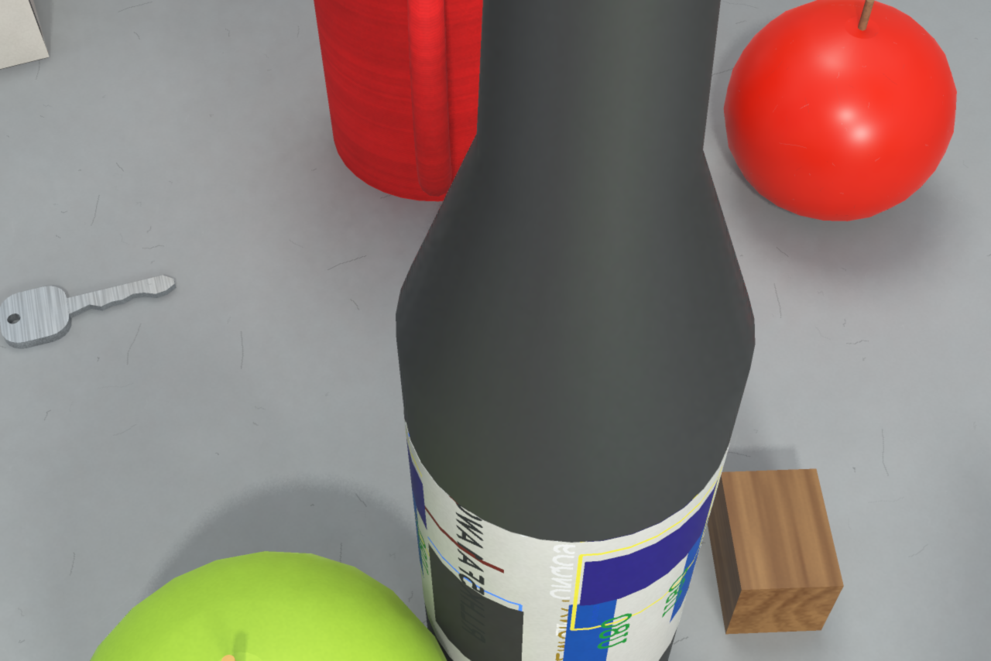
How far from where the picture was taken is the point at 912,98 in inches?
14.05

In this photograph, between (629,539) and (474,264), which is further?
(629,539)

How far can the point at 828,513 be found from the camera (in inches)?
13.31

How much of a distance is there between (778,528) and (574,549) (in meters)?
0.12

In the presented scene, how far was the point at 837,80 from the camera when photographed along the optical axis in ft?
1.17

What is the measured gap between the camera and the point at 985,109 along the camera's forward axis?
43.7cm

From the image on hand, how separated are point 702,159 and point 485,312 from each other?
38 mm

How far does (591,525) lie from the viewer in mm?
200

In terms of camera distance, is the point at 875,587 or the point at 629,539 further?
the point at 875,587

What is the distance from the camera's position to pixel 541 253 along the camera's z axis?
167 millimetres

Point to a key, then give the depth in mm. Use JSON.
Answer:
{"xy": [57, 310], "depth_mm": 378}

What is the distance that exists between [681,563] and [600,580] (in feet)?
0.07

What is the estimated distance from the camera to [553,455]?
185 mm

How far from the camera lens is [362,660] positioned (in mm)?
237

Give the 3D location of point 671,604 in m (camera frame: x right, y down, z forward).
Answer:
(0.035, 0.055, 0.246)

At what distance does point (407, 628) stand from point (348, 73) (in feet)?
0.63

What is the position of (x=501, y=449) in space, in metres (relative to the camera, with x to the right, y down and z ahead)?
(0.001, 0.018, 0.187)

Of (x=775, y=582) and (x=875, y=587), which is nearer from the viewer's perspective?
(x=775, y=582)
